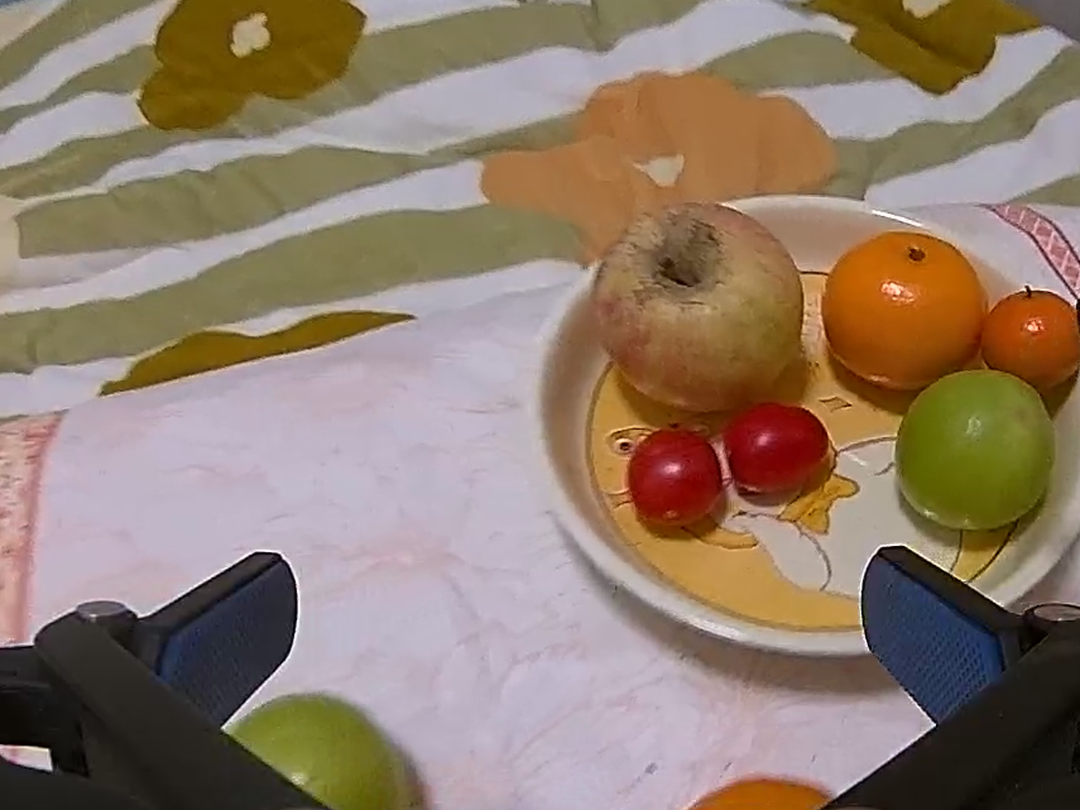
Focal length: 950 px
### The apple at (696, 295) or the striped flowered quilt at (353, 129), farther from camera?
the striped flowered quilt

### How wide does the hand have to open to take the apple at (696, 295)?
7.0 cm

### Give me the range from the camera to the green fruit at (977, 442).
27.2 cm

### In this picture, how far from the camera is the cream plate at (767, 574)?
29.4 cm

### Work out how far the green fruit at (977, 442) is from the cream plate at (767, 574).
7.9 cm

